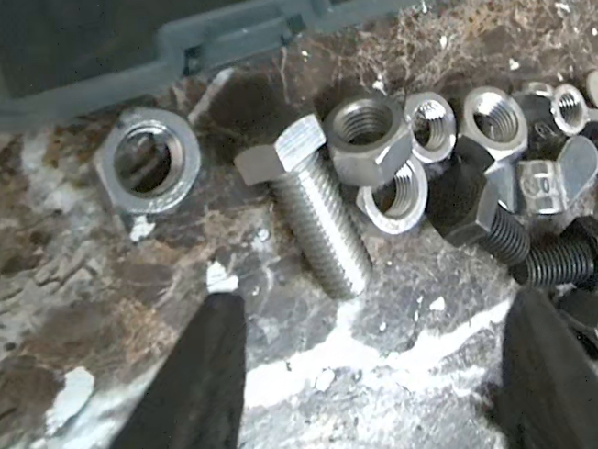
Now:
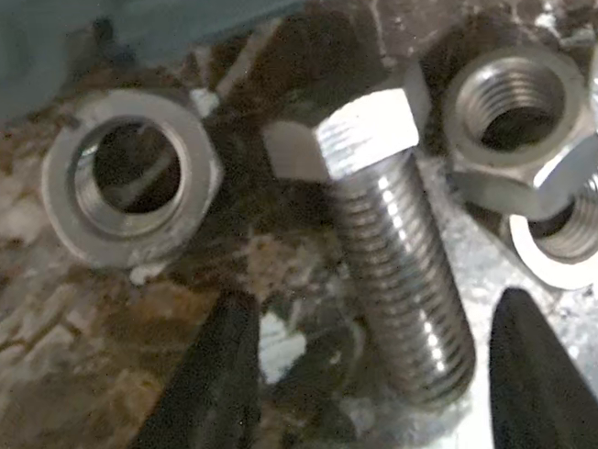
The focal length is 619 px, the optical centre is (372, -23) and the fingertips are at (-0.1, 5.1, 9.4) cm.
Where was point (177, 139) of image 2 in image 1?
[176, 141]
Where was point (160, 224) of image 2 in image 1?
[161, 198]
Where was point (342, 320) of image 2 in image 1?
[260, 267]
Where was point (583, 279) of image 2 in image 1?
[403, 230]
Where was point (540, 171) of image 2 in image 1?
[381, 153]
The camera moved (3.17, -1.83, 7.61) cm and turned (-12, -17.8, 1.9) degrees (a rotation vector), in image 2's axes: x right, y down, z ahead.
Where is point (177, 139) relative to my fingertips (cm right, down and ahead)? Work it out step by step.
Match in image 1: (176, 141)
Lens distortion: small
Corrected for the turn = (176, 141) rotated by (12, 17.8, -1.9) degrees = (381, 5)
Disparity in x = 381 − 177 = 204 px
Pixels from centre = 381 − 372 = 9 px
Depth = (focal length × move right − pixels from centre × move ahead) ÷ disparity = (619 × 3.17 − 9 × 7.61) ÷ 204 = (1962.23 − 68.49) ÷ 204 = 1893.74 ÷ 204 = 9.3 cm
Right of the camera = (x − centre x) × depth ÷ focal length = (177 − 372) × 9.3 ÷ 619 = -2.9 cm
Down from the camera = (y − centre y) × depth ÷ focal length = (139 − (-23)) × 9.3 ÷ 619 = 2.4 cm
Offset = (right, down, depth) − fingertips = (-2.9, 2.4, 9.3) − (-0.1, 5.1, 9.4) = (-2.8, -2.7, -0.1) cm
Is that point where the fingertips would close? no
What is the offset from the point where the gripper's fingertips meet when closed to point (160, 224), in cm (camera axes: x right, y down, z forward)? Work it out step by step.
Match in image 1: (161, 198)
Lens distortion: small
Corrected for the turn = (161, 198) rotated by (12, 17.8, -1.9) degrees = (371, 55)
Disparity in x = 371 − 160 = 211 px
Pixels from centre = 371 − 372 = -1 px
Depth = (focal length × move right − pixels from centre × move ahead) ÷ disparity = (619 × 3.17 − (-1) × 7.61) ÷ 211 = (1962.23 − (-7.61)) ÷ 211 = 1969.84 ÷ 211 = 9.3 cm
Right of the camera ≈ -3.2 cm
Down from the camera ≈ 3.5 cm
Offset = (right, down, depth) − fingertips = (-3.2, 3.5, 9.3) − (-0.1, 5.1, 9.4) = (-3.1, -1.6, -0.1) cm
Is that point where the fingertips would close? maybe
